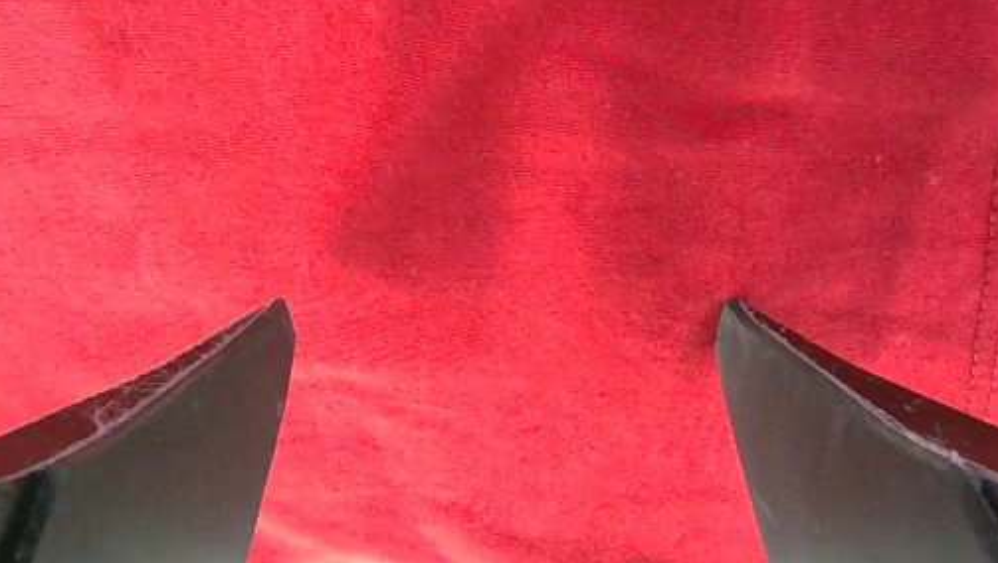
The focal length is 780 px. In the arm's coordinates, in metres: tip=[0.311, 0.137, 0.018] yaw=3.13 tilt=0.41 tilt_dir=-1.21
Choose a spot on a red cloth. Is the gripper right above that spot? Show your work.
Red cloth: pixel (507, 56)
Where the gripper would land: (507, 304)
Gap right in the picture ≈ 0.000 m
Gap up in the picture ≈ 0.050 m
Picture right, in the arm's axes = (cos(yaw), sin(yaw)) = (cos(3.13), sin(3.13)) = (-1.000, 0.012)
Picture up, in the arm's axes = (-sin(yaw), cos(yaw)) = (-0.012, -1.000)
Move = gap right × picture right + gap up × picture up = 0.000 × (-1.000, 0.012) + 0.050 × (-0.012, -1.000) = (-0.001, -0.050) m
New position = tip + move = (0.311, 0.137) + (-0.001, -0.050) = (0.310, 0.087) m
Distance to move = √((-0.001)² + (-0.050)²) = 0.050 m
Lined up (within 0.02 m)? 0.050 ≥ 0.02, so no
